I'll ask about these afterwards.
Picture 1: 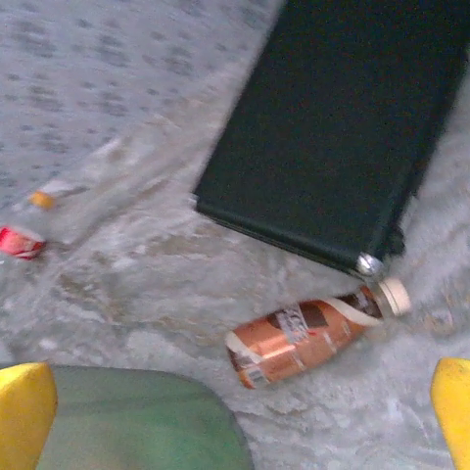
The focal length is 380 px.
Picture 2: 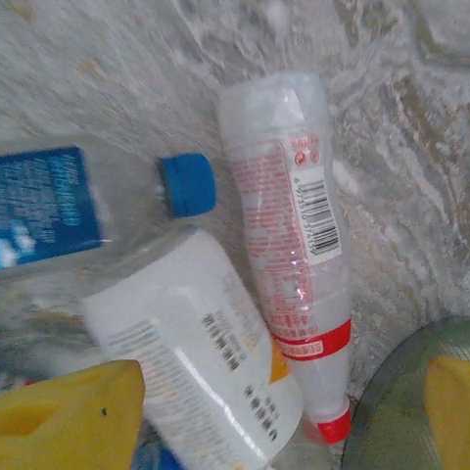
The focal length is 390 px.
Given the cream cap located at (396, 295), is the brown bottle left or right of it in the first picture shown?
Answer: left
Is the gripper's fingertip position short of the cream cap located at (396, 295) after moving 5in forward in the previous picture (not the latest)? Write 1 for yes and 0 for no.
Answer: 1
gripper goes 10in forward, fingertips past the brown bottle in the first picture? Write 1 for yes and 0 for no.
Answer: 1
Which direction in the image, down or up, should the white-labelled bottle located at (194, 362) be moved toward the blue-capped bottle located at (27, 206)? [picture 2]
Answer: up
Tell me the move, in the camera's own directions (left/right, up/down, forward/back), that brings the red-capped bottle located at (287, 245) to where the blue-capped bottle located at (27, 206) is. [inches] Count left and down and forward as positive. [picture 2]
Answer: +3.8, -0.6, -1.9
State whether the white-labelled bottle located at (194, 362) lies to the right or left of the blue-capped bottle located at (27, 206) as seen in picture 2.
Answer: right
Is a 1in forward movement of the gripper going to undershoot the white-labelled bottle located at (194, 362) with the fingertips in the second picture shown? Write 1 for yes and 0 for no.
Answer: 1
